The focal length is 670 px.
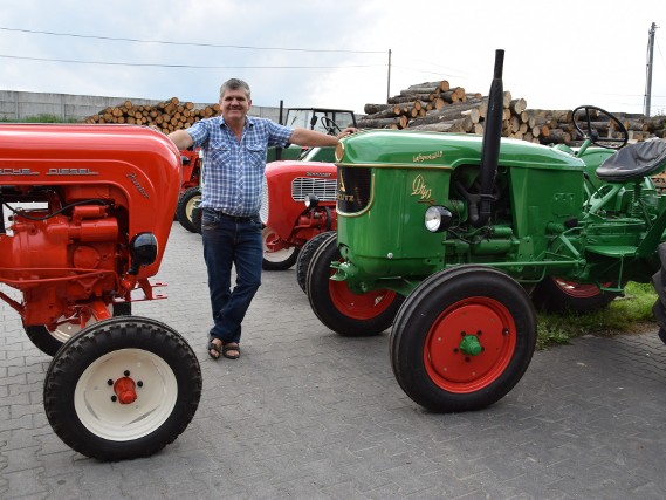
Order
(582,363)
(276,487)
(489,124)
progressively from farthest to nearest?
(582,363) → (489,124) → (276,487)

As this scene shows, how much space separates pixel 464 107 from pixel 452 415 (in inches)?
274

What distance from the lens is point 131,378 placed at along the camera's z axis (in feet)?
9.86

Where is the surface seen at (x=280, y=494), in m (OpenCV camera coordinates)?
(-0.22, 1.00, 2.72)

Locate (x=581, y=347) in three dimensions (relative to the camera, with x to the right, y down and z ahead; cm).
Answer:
(179, 70, 486)

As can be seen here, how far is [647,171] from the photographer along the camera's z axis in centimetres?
452

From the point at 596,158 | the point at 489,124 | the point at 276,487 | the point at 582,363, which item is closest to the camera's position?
the point at 276,487

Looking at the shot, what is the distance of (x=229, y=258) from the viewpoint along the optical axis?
14.4 ft

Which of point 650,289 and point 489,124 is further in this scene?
point 650,289

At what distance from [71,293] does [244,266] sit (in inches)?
50.1

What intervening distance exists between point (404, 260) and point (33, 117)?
63.6 feet

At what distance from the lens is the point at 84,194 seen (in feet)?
10.3

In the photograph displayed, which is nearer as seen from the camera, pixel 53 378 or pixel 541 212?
pixel 53 378

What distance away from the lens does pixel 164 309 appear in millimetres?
5642

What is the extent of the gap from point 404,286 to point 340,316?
757 millimetres

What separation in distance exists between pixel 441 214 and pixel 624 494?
163cm

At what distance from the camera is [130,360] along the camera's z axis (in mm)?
2996

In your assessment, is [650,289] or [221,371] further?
[650,289]

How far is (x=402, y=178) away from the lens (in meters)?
3.74

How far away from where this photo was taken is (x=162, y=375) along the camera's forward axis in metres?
3.03

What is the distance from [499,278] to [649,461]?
109 cm

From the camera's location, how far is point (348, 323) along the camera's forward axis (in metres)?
4.85

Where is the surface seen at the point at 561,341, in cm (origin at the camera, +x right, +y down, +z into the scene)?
(167, 67, 491)
